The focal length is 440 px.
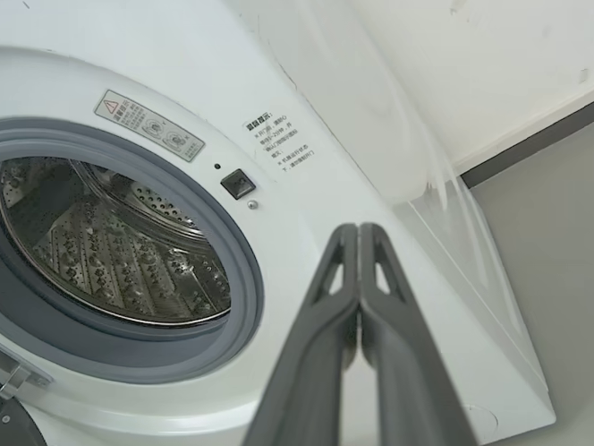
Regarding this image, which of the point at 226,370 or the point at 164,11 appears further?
the point at 226,370

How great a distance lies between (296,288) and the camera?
1.469ft

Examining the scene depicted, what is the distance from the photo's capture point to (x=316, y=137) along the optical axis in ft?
1.082

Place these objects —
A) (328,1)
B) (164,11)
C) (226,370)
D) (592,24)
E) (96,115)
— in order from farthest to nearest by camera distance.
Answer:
(592,24)
(328,1)
(226,370)
(96,115)
(164,11)

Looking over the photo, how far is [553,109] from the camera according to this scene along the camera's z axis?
0.855 m

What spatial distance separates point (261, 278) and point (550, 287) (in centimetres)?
49.5

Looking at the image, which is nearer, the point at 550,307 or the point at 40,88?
the point at 40,88

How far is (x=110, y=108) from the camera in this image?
1.193 feet

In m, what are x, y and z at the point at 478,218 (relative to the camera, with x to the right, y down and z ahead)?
(0.344, -0.010, 0.808)

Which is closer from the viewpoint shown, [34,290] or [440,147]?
[34,290]

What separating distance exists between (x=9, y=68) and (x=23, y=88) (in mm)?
16

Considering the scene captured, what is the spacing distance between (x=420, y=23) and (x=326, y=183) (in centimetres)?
63.4

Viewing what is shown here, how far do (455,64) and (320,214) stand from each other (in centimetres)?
65.6

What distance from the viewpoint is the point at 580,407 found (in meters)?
0.511

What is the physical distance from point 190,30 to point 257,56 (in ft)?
0.151

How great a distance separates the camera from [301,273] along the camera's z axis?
435 millimetres

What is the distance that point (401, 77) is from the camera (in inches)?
35.24

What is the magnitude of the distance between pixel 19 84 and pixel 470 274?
466 mm

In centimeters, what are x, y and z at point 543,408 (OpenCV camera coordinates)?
(29.0, 22.0, 49.2)

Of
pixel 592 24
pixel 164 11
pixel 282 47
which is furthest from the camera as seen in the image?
pixel 592 24

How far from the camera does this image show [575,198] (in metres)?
0.758

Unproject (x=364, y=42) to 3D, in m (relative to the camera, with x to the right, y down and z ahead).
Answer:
(0.106, -0.284, 0.680)

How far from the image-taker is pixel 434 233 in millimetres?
438
